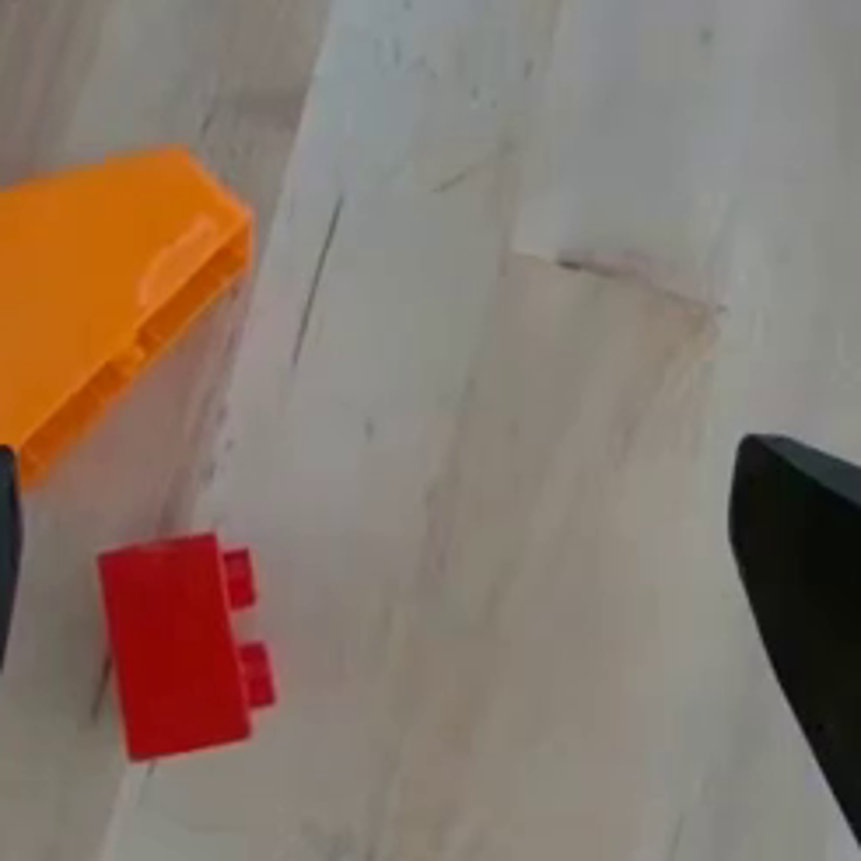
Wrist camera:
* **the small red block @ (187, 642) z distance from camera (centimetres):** 17.7
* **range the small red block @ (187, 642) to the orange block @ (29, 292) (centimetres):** 6.2
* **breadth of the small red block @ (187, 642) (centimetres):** 2.0
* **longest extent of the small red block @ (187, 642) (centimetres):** 3.2
